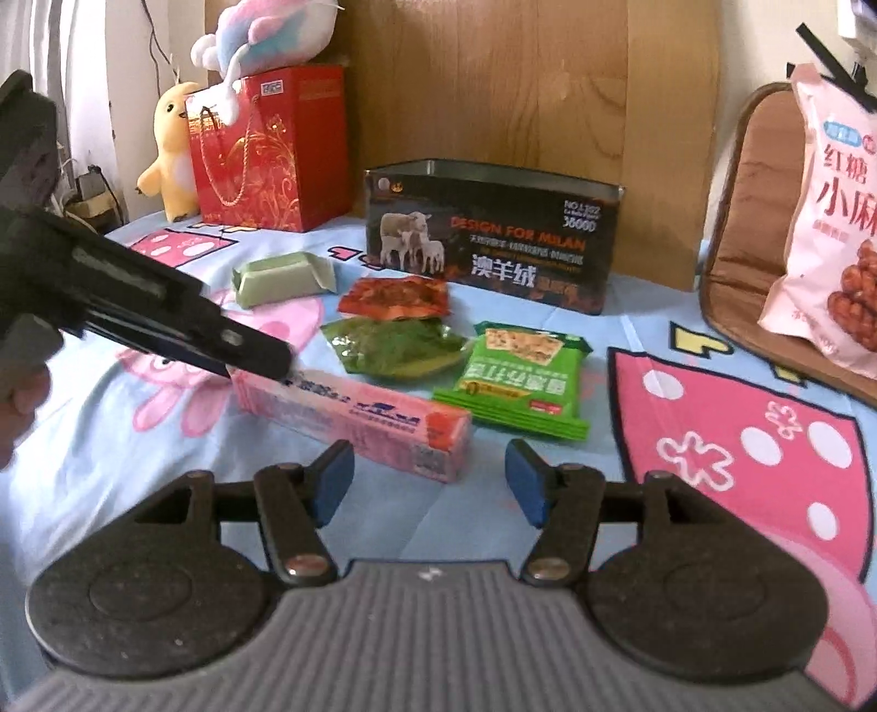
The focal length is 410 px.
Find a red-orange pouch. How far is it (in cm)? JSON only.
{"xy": [395, 296], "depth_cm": 26.2}
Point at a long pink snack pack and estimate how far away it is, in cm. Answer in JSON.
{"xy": [351, 419], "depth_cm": 14.4}
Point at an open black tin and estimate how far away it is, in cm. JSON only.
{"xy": [494, 236], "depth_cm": 27.5}
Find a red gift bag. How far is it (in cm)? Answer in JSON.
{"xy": [269, 148], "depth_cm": 38.3}
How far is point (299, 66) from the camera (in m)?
0.332
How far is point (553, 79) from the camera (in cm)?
30.8
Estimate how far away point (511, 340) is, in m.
0.204
